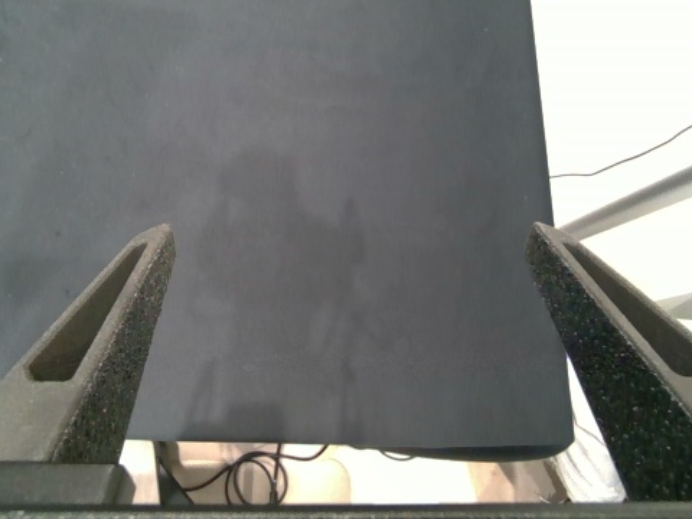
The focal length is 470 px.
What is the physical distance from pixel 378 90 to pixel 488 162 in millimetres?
116

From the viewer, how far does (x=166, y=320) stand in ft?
1.080

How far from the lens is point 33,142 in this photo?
338mm

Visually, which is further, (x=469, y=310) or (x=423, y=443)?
(x=469, y=310)

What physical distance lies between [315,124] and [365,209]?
0.085 metres

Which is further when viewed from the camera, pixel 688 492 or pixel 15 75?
pixel 15 75

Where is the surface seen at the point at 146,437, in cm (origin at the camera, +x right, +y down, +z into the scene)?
(-13.7, 12.2, 30.9)

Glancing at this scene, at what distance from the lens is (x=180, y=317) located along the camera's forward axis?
0.332m

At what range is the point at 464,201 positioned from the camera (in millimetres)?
409

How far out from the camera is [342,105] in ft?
1.331

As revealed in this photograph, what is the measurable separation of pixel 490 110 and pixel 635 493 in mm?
402

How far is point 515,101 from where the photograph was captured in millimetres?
447

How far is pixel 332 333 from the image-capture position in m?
0.356

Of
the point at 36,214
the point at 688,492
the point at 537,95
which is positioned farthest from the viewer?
the point at 537,95

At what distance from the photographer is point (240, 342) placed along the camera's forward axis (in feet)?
1.109

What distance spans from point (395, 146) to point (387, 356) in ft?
0.585

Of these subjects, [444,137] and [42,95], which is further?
[444,137]

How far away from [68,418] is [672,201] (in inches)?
32.00

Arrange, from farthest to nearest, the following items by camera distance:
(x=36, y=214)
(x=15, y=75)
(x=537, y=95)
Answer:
(x=537, y=95), (x=15, y=75), (x=36, y=214)

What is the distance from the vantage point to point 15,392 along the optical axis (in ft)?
0.229

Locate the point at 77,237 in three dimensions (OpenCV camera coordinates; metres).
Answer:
(-0.198, -0.016, 0.329)

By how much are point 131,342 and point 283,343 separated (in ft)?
0.845

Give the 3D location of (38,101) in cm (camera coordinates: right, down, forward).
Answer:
(-24.1, -12.4, 34.7)
